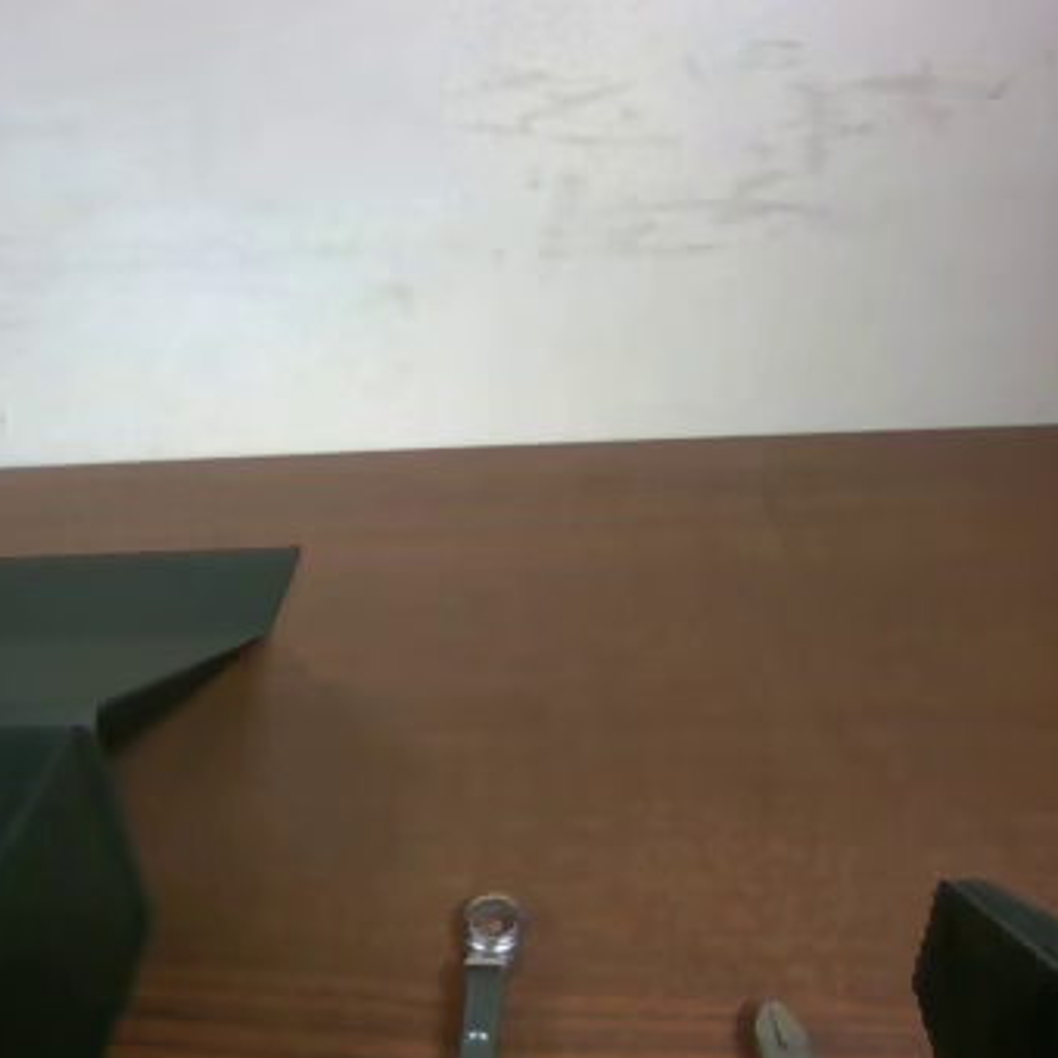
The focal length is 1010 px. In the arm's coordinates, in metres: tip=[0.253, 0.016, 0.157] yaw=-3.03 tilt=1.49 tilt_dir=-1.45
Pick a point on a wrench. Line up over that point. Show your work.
Wrench: pixel (480, 1012)
Spot straight below the gripper: below the picture
Gap right in the picture ≈ -0.001 m
Gap up in the picture ≈ 0.129 m
Picture right, in the arm's axes = (cos(yaw), sin(yaw)) = (cos(-3.03), sin(-3.03)) = (-0.994, -0.111)
Picture up, in the arm's axes = (-sin(yaw), cos(yaw)) = (0.111, -0.994)
Move = gap right * picture right + gap up * picture up = -0.001 * (-0.994, -0.111) + 0.129 * (0.111, -0.994) = (0.015, -0.128) m
Target = tip + move = (0.253, 0.016) + (0.015, -0.128) = (0.268, -0.112) m
Distance to move = sqrt(0.015^2 + (-0.128)^2) = 0.129 m
Lined up already (within 0.02 m)? 0.129 >= 0.02, so no
